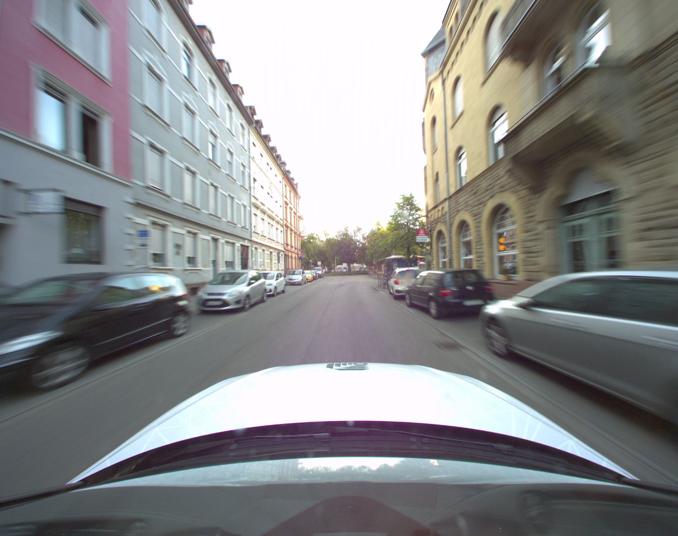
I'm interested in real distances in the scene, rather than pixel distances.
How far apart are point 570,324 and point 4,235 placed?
12.2 metres

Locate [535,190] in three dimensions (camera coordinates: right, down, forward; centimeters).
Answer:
(609, -238, 807)

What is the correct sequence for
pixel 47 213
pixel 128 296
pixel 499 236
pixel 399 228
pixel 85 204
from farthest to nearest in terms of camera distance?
pixel 399 228 → pixel 499 236 → pixel 85 204 → pixel 47 213 → pixel 128 296

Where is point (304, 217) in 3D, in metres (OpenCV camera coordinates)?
(-8.07, -9.79, 51.55)

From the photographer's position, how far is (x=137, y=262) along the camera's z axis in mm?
10038

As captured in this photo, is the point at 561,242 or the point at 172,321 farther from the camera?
the point at 561,242

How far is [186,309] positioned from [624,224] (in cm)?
1045

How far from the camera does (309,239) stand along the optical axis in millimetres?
53949

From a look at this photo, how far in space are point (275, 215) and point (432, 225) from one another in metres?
21.8

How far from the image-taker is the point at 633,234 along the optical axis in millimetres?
5439

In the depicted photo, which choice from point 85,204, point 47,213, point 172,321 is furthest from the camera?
point 85,204

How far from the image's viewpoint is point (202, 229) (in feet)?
51.3

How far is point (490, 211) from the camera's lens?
10.7 m

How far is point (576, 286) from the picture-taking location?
294 cm

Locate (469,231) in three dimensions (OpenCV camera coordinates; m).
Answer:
(6.82, -1.86, 13.81)

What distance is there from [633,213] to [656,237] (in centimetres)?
66

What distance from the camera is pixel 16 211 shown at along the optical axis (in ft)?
22.0

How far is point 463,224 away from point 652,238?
877 centimetres

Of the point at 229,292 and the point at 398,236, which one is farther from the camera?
the point at 398,236

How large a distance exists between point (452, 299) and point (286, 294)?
12.2 meters

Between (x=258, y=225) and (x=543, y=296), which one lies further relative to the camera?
(x=258, y=225)

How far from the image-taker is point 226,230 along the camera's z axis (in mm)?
18704

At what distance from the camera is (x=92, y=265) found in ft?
29.1
